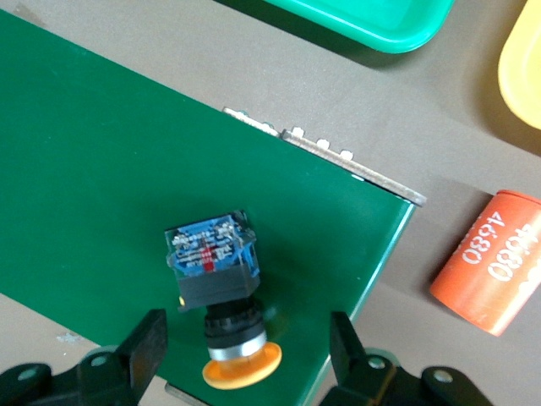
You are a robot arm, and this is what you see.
(1) Q: how far are the fingertips from the yellow-orange-capped button at pixel x=215, y=279? I need it in cm. No need to be exact.
Solution: 3 centimeters
(2) I need to center on the dark green belt at pixel x=101, y=161. Shift left or right?
Solution: Left
(3) how much further does the gripper need to advance to be level with the dark green belt at pixel x=101, y=161
I need it in cm. No need to be exact.
Solution: 2 centimeters
